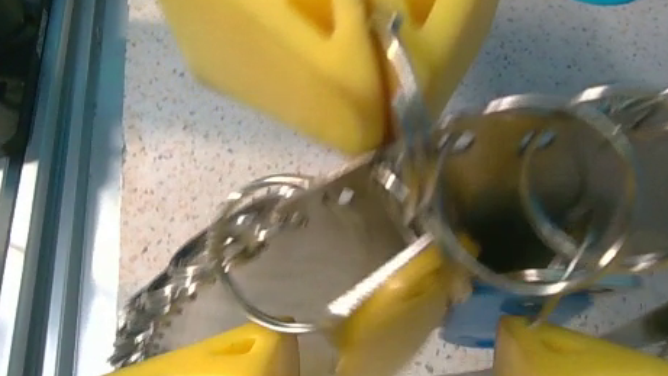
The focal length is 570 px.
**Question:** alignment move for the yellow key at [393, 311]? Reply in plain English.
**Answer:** The alignment correction needed for the yellow key at [393, 311] in the gripper's frame is 0.0 in left and 0.7 in up.

